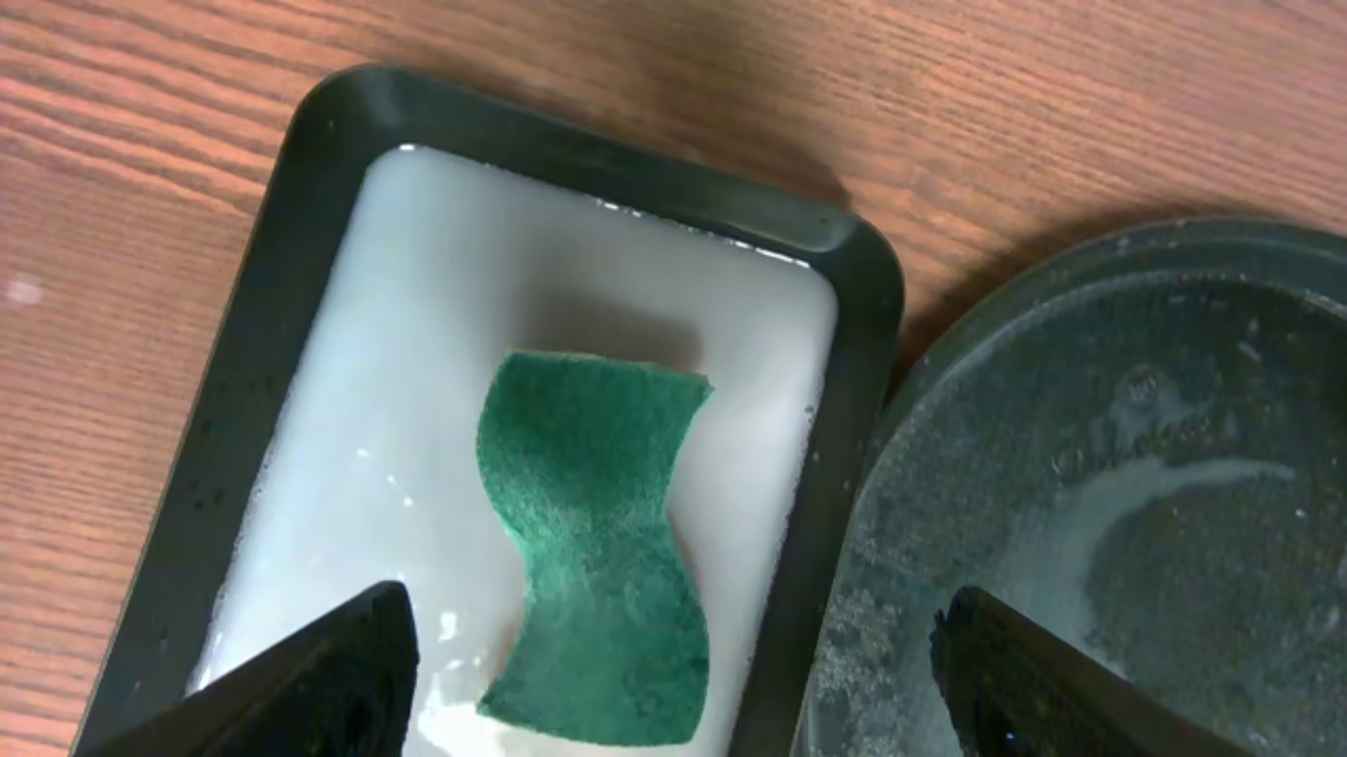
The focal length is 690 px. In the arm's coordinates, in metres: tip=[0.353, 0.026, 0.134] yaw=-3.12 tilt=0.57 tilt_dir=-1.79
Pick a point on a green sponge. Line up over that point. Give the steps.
Green sponge: at (586, 417)
Going straight down, the gripper lands at: (618, 527)
Offset right in the image ≈ -0.010 m
Offset up in the image ≈ 0.032 m
Image right, in the arm's axes = (cos(yaw), sin(yaw)) = (cos(-3.12), sin(-3.12)) = (-1.000, -0.022)
Image up, in the arm's axes = (-sin(yaw), cos(yaw)) = (0.022, -1.000)
Move = offset right × image right + offset up × image up = -0.010 × (-1.000, -0.022) + 0.032 × (0.022, -1.000) = (0.011, -0.032) m
New position = tip + move = (0.353, 0.026) + (0.011, -0.032) = (0.364, -0.006) m
Length of the move = √(0.011² + (-0.032)²) = 0.034 m
Lined up before moving (within 0.02 m)? 0.034 ≥ 0.02, so no
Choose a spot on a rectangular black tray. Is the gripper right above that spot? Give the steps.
Rectangular black tray: at (375, 108)
Going straight down, the gripper lands at: (618, 527)
Offset right in the image ≈ -0.077 m
Offset up in the image ≈ 0.126 m
Image right, in the arm's axes = (cos(yaw), sin(yaw)) = (cos(-3.12), sin(-3.12)) = (-1.000, -0.022)
Image up, in the arm's axes = (-sin(yaw), cos(yaw)) = (0.022, -1.000)
Move = offset right × image right + offset up × image up = -0.077 × (-1.000, -0.022) + 0.126 × (0.022, -1.000) = (0.080, -0.124) m
New position = tip + move = (0.353, 0.026) + (0.080, -0.124) = (0.433, -0.098) m
Length of the move = √(0.080² + (-0.124)²) = 0.148 m
Lined up (within 0.02 m)? 0.148 ≥ 0.02, so no
